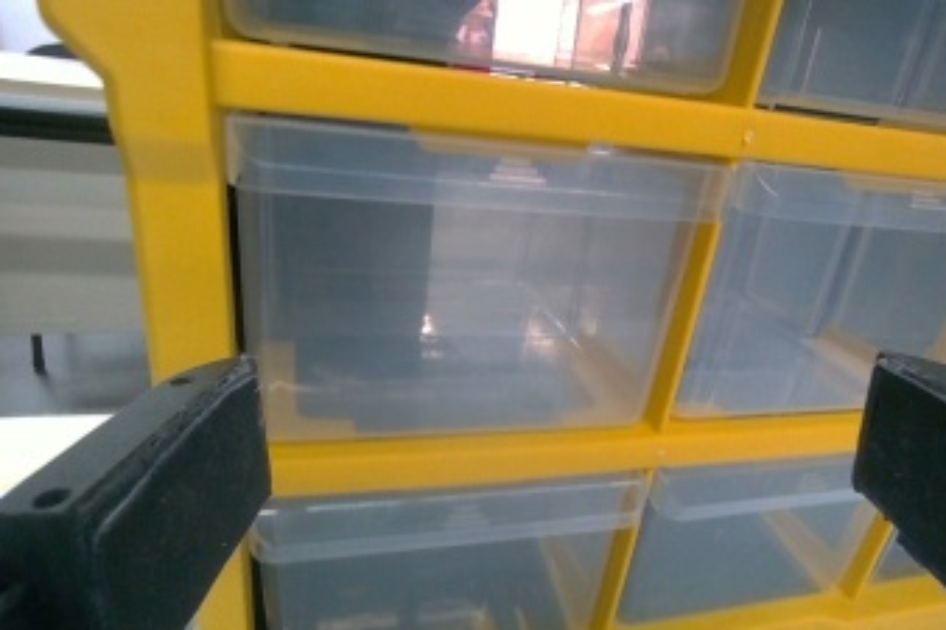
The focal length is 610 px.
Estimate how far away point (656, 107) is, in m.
0.140
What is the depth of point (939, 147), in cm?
16.6
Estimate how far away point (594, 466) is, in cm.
18.2
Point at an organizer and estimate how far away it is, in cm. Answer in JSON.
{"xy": [432, 572], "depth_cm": 19.7}
